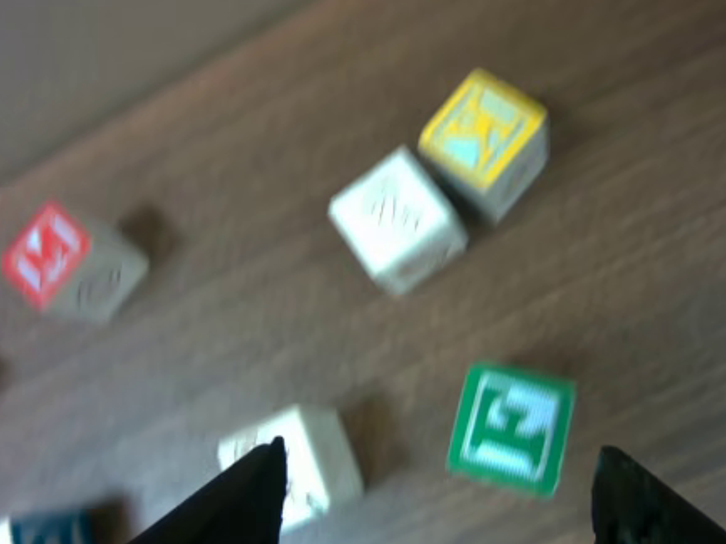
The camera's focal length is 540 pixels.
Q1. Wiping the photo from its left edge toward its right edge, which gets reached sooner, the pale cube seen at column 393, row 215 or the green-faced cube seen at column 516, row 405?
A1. the pale cube

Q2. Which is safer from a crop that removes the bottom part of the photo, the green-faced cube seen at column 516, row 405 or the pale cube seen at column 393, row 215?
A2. the pale cube

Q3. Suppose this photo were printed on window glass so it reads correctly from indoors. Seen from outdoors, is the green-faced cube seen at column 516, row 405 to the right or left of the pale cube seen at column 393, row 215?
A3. left

